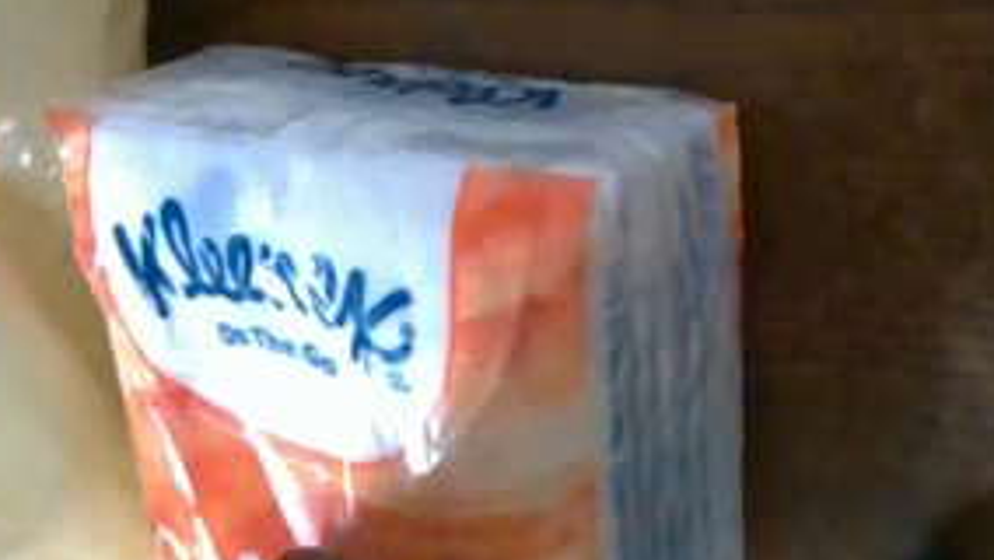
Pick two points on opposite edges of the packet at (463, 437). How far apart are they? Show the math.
Actual span: about 5.0 cm
Opposite edges: (134, 437), (740, 437)
Apparent span = 740 - 134 = 606 px
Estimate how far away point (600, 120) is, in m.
0.082
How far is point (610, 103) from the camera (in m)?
0.089
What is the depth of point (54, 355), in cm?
10.1
